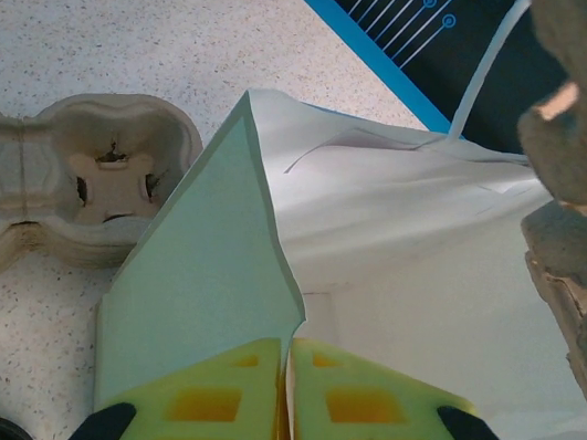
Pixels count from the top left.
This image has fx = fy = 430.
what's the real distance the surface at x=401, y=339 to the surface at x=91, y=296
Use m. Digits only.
0.234

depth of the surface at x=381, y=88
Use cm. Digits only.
58.4

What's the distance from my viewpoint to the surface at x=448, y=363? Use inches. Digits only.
11.7

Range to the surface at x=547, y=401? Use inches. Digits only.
9.7

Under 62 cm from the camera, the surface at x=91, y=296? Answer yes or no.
yes

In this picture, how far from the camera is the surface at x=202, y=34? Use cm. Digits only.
46.5

